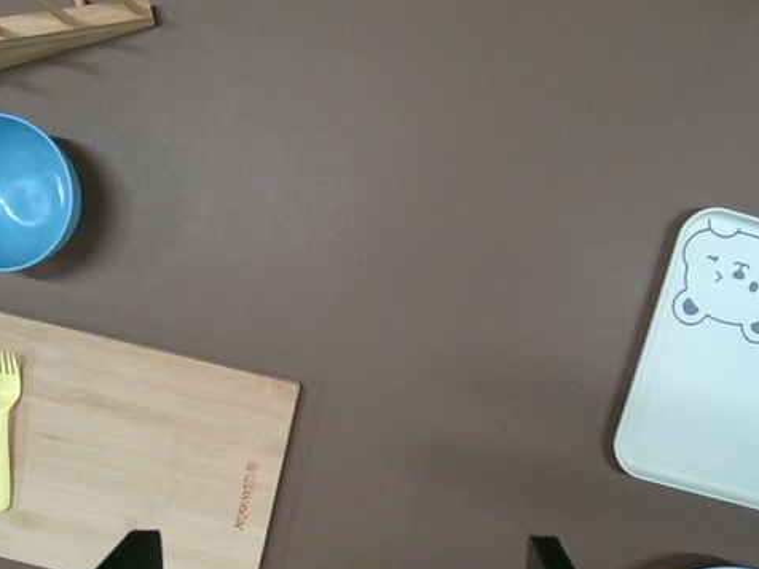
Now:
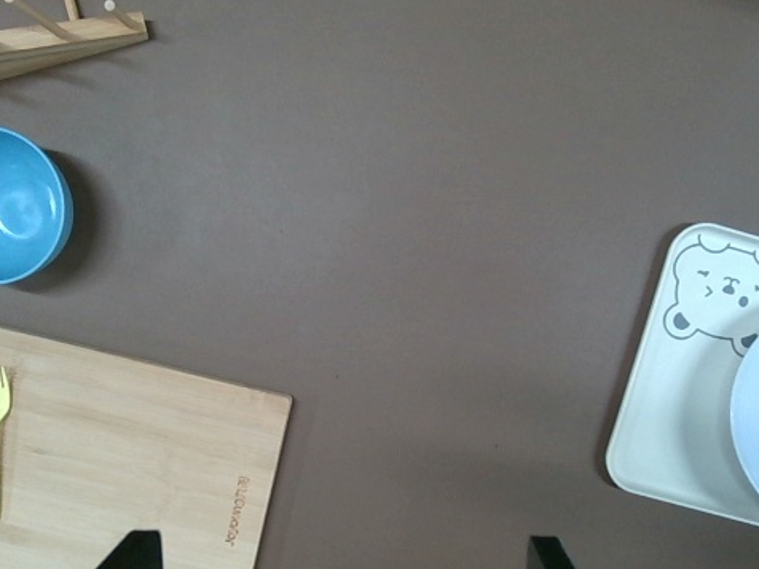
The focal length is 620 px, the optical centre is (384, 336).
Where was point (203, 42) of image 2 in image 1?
[209, 27]
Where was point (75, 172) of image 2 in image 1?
[83, 160]
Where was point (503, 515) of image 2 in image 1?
[510, 501]
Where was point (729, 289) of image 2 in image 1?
[739, 274]
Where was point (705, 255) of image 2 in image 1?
[715, 240]
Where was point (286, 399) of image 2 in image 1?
[294, 385]
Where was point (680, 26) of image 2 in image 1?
[691, 7]
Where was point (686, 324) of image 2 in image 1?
[695, 309]
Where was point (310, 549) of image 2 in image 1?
[318, 534]
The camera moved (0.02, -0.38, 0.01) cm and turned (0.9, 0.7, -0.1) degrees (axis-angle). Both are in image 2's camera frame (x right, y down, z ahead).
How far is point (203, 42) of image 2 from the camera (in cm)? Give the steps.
Match in image 1: (209, 27)
Lens distortion: small
Without the rotation = (209, 27) rotated by (-0.9, -0.7, 0.1) degrees = (203, 38)
Disparity in y = 38 − 42 = -4 px, too small to triangulate
Depth ≈ 56.9 cm
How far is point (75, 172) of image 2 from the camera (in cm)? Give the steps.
Match in image 1: (83, 160)
Lens distortion: small
Without the rotation = (83, 160) rotated by (-0.9, -0.7, 0.1) degrees = (75, 169)
Disparity in y = 169 − 172 = -3 px, too small to triangulate
Depth ≈ 57.8 cm
